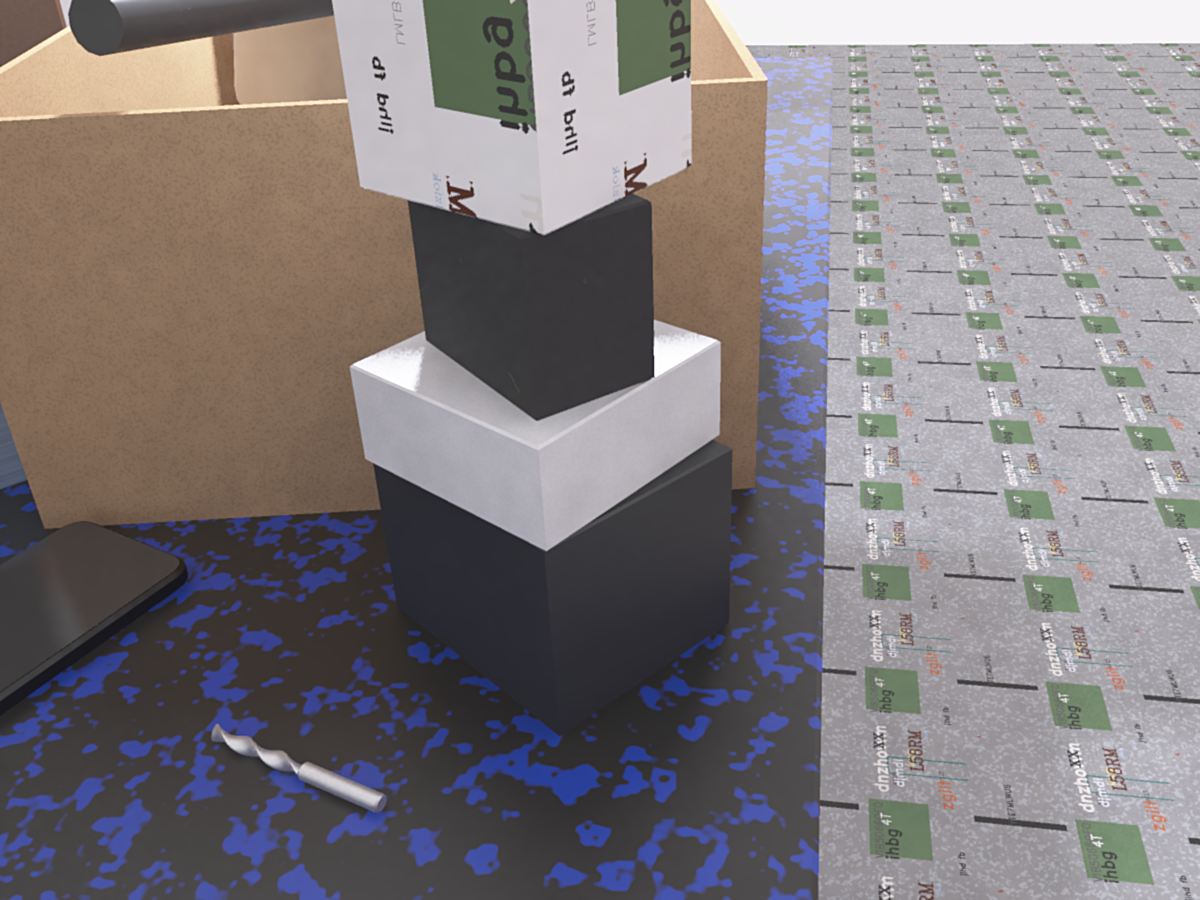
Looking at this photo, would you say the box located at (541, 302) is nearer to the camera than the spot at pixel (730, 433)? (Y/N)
Y.
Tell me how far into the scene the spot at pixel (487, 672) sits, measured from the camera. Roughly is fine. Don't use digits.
Sixteen inches.
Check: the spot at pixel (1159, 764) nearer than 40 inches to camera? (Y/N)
N.
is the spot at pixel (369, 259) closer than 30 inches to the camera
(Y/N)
Y.
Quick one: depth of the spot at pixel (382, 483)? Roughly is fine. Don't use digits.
Sixteen inches.
